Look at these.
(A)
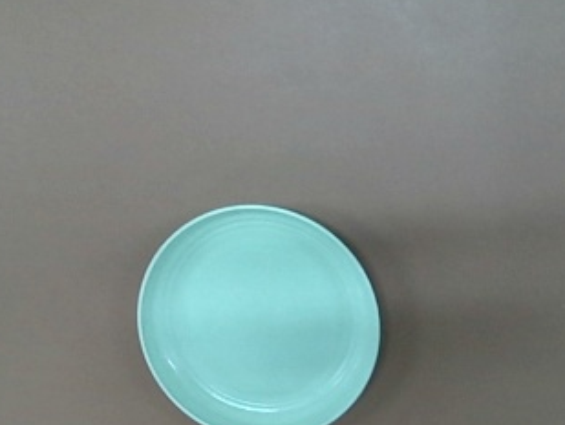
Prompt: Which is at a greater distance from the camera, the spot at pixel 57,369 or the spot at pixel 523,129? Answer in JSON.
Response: {"estimate": "spot at pixel 57,369"}

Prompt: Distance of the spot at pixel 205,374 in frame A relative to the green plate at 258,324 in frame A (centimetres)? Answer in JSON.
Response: {"estimate_cm": 6.5}

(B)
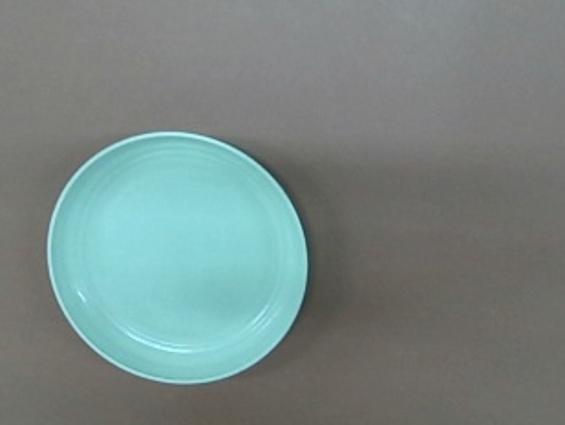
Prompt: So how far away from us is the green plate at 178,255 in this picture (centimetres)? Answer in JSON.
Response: {"estimate_cm": 54.9}

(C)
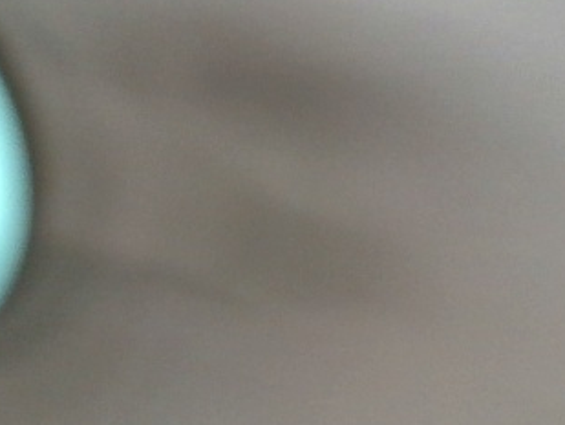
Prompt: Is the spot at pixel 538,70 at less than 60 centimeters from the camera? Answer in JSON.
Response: {"estimate": true}

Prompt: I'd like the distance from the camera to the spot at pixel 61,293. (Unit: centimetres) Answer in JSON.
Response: {"estimate_cm": 30.0}

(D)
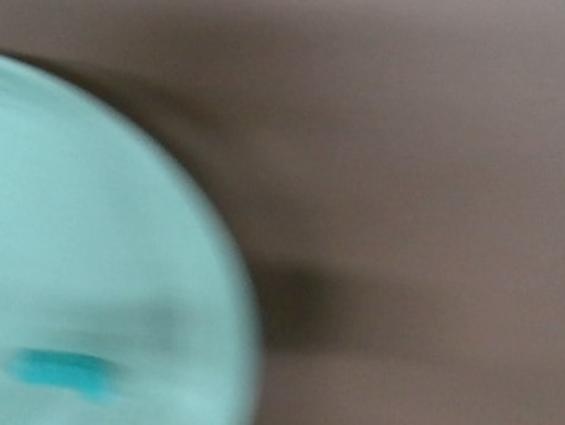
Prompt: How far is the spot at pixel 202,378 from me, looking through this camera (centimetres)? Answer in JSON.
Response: {"estimate_cm": 24.0}

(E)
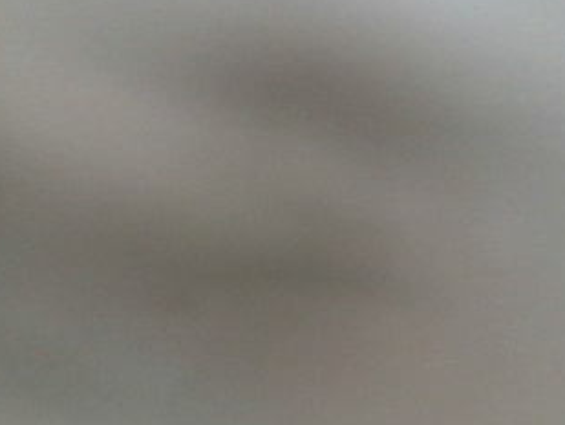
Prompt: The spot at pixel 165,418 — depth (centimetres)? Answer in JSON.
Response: {"estimate_cm": 34.5}

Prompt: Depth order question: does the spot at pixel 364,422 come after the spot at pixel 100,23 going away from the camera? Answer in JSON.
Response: {"estimate": true}

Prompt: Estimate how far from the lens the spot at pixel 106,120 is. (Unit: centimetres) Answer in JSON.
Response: {"estimate_cm": 29.4}

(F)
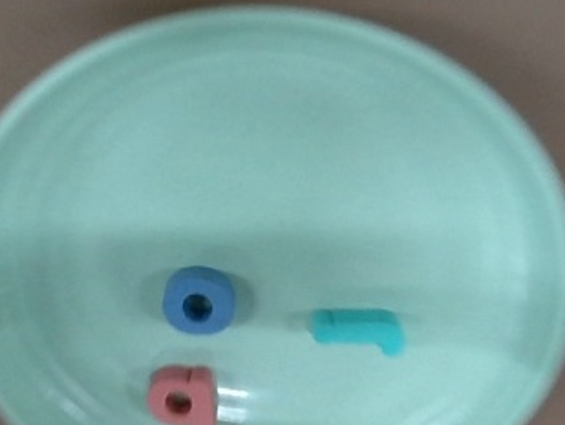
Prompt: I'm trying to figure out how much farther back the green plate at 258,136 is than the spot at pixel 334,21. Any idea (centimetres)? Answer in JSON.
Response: {"estimate_cm": 3.3}

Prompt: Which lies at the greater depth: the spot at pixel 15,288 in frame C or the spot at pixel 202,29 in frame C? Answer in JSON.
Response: {"estimate": "spot at pixel 15,288 in frame C"}

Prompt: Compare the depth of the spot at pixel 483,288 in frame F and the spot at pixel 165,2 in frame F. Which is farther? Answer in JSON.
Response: {"estimate": "spot at pixel 483,288 in frame F"}

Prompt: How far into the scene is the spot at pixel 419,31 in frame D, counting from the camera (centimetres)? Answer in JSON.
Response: {"estimate_cm": 21.4}

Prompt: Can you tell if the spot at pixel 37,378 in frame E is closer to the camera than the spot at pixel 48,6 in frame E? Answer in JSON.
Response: {"estimate": false}

